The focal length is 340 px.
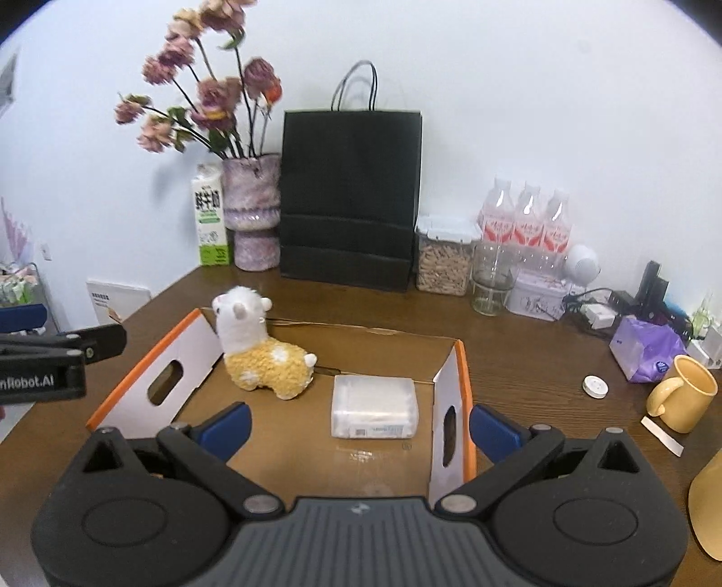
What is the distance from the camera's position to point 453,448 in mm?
270

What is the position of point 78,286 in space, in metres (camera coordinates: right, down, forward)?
(-1.225, -0.170, 1.065)

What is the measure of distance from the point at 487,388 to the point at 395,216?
0.325m

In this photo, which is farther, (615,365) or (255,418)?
(615,365)

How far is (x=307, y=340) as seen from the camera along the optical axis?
1.320ft

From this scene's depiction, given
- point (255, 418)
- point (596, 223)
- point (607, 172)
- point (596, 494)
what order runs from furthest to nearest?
1. point (596, 223)
2. point (607, 172)
3. point (255, 418)
4. point (596, 494)

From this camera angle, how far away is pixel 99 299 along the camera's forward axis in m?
1.047

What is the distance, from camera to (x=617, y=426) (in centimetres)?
33.2

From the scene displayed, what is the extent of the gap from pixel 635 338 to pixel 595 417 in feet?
0.563

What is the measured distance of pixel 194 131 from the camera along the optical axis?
0.535 metres

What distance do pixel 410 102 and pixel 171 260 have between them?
30.41 inches

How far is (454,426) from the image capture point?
29.1 centimetres

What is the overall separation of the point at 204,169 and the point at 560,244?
759 mm

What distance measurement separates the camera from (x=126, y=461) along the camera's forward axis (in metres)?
0.060

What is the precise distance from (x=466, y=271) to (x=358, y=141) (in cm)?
30.0

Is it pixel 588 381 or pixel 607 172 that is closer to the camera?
pixel 588 381

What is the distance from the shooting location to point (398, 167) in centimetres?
51.2

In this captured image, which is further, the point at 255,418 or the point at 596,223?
the point at 596,223

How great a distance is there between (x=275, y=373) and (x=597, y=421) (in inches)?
15.93

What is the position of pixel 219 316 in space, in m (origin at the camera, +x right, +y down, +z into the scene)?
(-0.153, -0.010, 0.340)

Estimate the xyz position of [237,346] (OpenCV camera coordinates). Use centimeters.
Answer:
(-13.5, 2.2, 34.8)

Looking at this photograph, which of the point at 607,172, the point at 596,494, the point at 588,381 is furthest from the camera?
the point at 607,172

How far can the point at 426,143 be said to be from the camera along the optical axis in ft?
1.897
